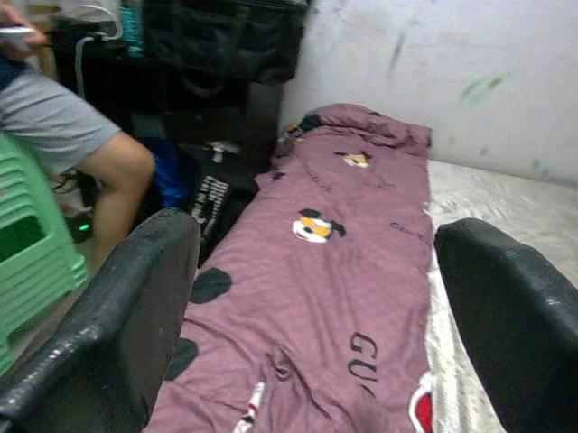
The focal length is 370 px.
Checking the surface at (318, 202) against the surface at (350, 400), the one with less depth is the surface at (350, 400).
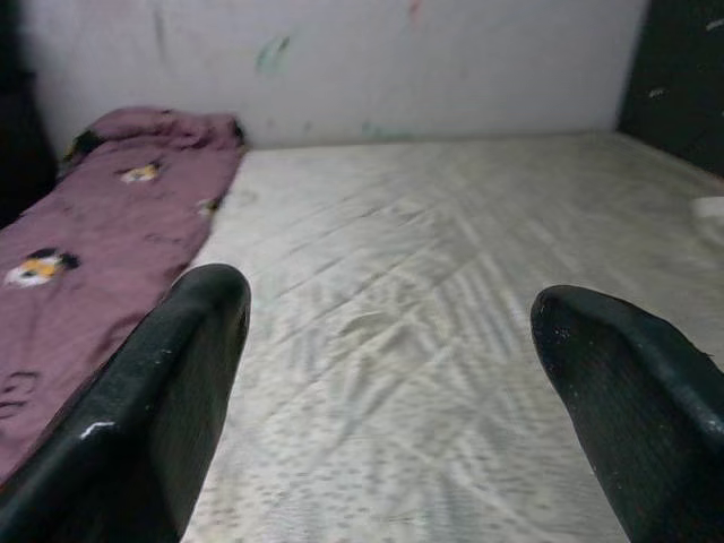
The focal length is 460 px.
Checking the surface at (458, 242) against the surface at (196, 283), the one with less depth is the surface at (196, 283).
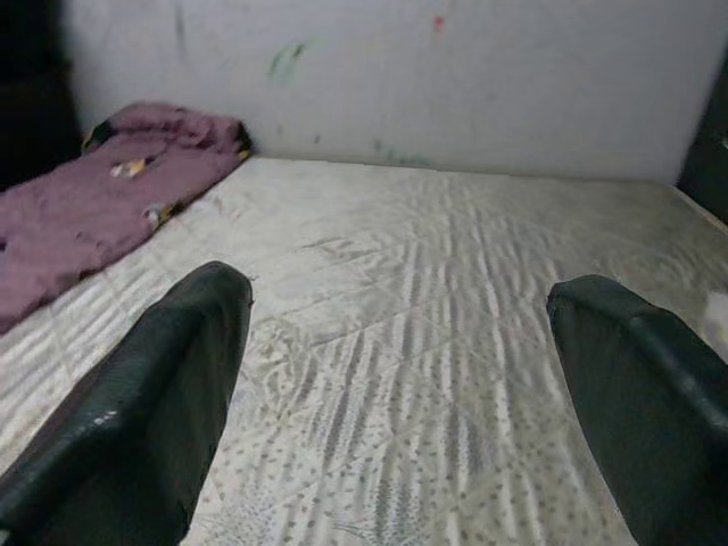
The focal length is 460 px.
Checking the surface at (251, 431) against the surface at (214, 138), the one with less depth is the surface at (251, 431).
